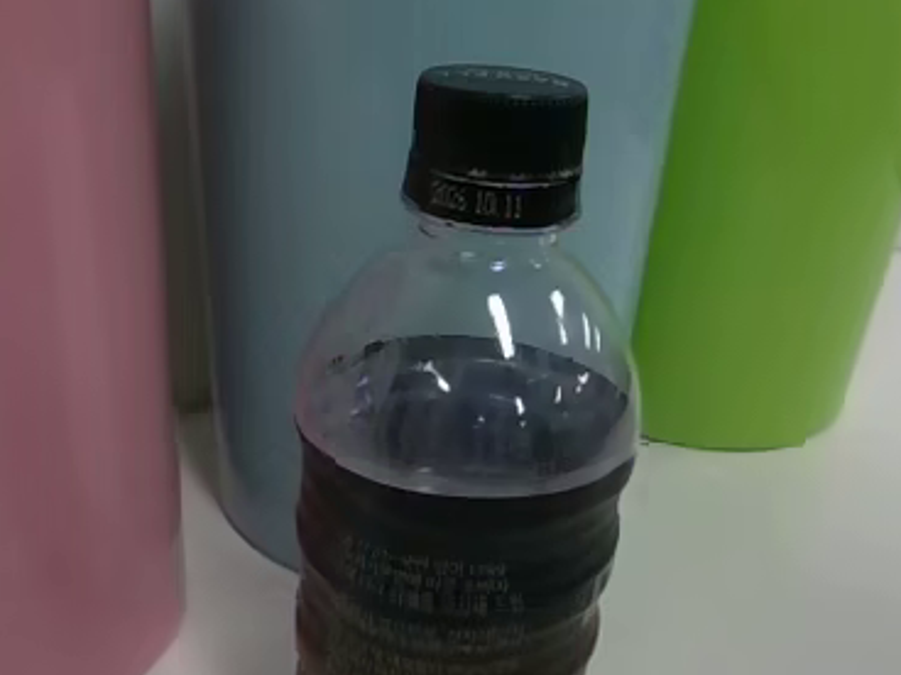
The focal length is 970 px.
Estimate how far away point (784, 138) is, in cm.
35.7
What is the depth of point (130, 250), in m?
0.234
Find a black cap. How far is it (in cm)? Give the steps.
Pixel: (471, 145)
Endpoints: (414, 137), (580, 156)
Size in pixels = sqrt((580 - 414)^2 + (156 - 137)^2) = 167 px
True size ≈ 2.8 cm
Distance from the camera = focal length * true size / size in pixels = 970 * 2.8 / 167 = 16.3 cm
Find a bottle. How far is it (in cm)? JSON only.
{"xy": [471, 434], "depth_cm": 16.6}
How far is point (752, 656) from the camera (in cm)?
31.5
